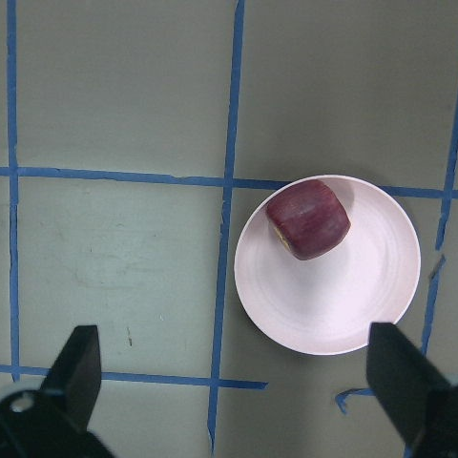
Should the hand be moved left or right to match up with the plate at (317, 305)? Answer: right
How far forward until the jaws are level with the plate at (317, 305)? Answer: 32.9 centimetres
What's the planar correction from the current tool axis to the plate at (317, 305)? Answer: right: 11.3 centimetres, down: 11.9 centimetres
